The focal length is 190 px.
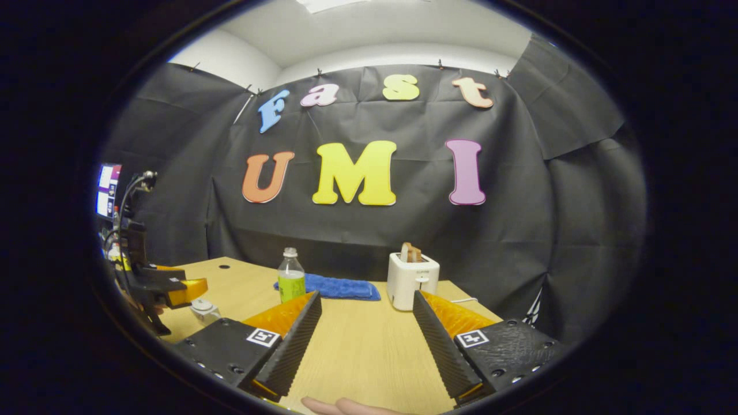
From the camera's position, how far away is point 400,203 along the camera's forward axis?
707 millimetres

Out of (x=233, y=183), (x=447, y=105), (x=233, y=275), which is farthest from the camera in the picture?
(x=233, y=183)

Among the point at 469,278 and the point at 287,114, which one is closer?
the point at 469,278

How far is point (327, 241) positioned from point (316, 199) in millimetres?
214

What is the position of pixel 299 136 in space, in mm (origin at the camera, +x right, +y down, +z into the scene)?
(-390, -473, 892)

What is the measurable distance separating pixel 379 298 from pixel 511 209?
0.620 meters

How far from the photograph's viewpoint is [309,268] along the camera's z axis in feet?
2.495

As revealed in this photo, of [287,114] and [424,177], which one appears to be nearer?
[424,177]

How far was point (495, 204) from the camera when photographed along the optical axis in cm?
60.1

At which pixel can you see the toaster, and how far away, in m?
(411, 280), 0.443 m

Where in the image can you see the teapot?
[204,309]

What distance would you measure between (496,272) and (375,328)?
1.756 feet

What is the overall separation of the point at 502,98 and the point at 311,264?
133.8 centimetres

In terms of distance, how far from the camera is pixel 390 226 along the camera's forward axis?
708 mm

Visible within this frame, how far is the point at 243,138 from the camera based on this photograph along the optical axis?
99.6 centimetres

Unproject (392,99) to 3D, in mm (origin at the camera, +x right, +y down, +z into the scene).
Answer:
(115, -669, 800)

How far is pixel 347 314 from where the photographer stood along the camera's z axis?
16.99 inches

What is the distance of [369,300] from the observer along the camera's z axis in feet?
1.755

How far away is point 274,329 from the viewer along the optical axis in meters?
0.077
